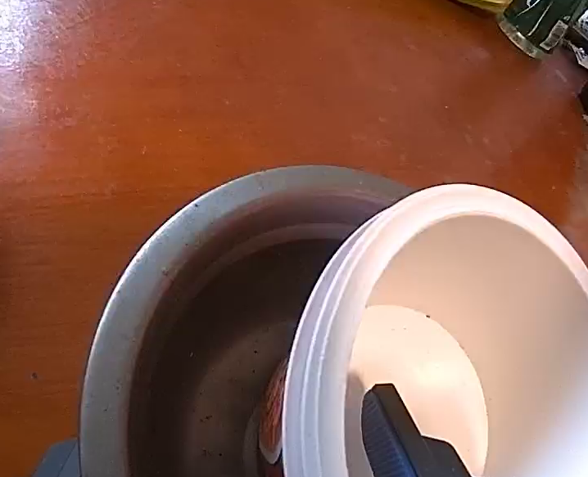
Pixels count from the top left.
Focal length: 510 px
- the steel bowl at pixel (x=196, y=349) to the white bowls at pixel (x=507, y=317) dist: 9cm
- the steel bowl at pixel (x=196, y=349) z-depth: 11cm
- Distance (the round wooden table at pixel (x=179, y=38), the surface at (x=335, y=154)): 9cm
